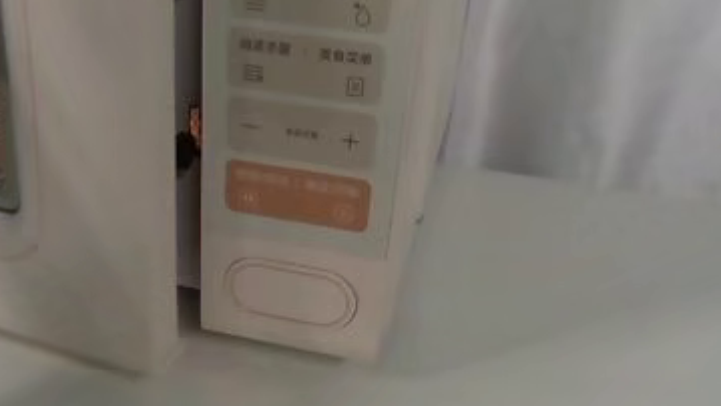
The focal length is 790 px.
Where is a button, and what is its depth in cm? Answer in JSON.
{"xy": [280, 290], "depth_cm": 33.6}
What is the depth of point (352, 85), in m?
0.289
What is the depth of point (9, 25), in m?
0.280
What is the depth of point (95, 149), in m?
0.292
